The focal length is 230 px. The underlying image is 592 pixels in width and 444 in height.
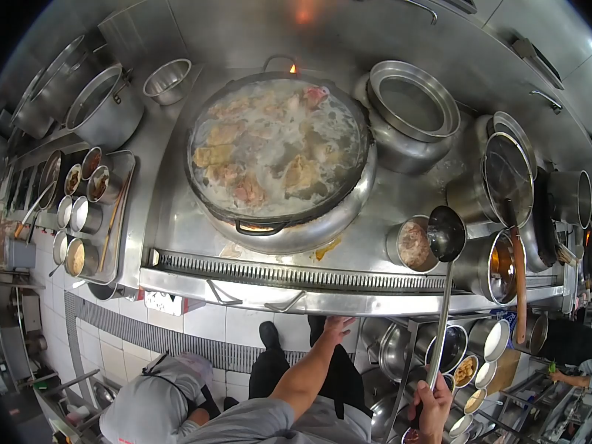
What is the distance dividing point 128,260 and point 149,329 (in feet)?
3.396

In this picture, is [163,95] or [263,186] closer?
[263,186]

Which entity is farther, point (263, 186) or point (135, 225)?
point (135, 225)

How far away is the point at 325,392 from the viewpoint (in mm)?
462

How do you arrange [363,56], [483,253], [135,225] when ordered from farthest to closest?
[363,56] → [135,225] → [483,253]

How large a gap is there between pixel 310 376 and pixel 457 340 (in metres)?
0.471

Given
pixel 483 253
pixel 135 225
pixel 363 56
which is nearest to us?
pixel 483 253

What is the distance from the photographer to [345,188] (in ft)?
1.622

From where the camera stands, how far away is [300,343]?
1.229 m

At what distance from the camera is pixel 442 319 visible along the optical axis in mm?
358

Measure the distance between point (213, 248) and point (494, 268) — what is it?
0.891 metres

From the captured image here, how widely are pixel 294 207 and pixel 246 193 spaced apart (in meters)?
0.104

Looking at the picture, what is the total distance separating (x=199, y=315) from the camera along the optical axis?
1.240 metres

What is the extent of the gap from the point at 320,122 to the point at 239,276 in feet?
1.525

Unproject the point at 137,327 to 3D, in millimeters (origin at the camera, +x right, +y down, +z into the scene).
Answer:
(-1129, 706, 1184)

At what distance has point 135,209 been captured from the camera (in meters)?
0.572

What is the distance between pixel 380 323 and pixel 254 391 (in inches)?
26.36

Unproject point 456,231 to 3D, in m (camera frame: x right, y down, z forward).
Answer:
(0.406, 0.019, 0.476)

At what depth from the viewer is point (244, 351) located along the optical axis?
1.286 m

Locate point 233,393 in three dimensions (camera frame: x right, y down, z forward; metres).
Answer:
(-0.427, 1.087, 1.119)

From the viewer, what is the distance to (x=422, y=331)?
1.823ft

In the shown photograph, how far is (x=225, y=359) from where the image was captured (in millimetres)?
1228

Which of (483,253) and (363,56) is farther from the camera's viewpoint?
(363,56)
